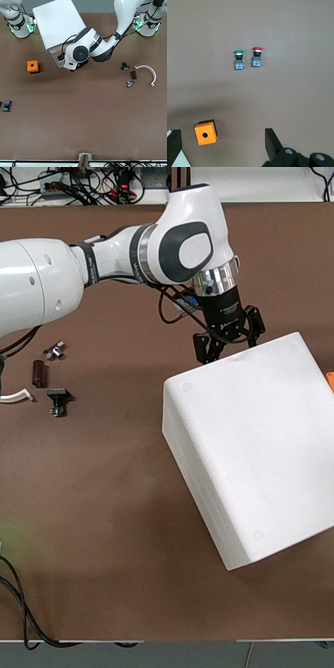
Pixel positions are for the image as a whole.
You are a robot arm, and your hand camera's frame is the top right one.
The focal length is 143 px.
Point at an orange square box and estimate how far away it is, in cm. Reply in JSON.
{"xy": [206, 132], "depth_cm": 58.2}
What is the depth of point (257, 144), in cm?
64.3
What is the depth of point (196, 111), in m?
0.639
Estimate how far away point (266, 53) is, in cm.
58.8
